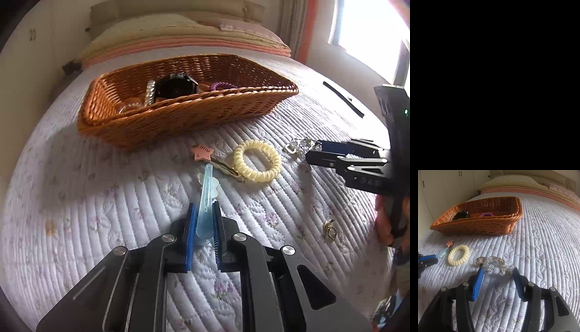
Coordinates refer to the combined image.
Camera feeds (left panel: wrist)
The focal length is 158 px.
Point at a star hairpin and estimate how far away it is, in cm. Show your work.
Position in the image: (202, 152)
Edge pixels: (191, 152), (211, 153)
Apparent span = sqrt((211 - 191)^2 + (153 - 152)^2) = 20 px
Actual span ≈ 2.0 cm
Distance = focal length * actual span / apparent span = 158 * 2.0 / 20 = 15.8 cm
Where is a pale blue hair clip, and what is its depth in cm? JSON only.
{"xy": [206, 197], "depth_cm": 12.9}
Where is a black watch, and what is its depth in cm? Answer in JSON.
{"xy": [177, 85], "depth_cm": 17.2}
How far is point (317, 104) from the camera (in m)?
0.314
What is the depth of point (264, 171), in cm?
15.5
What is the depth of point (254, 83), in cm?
24.7
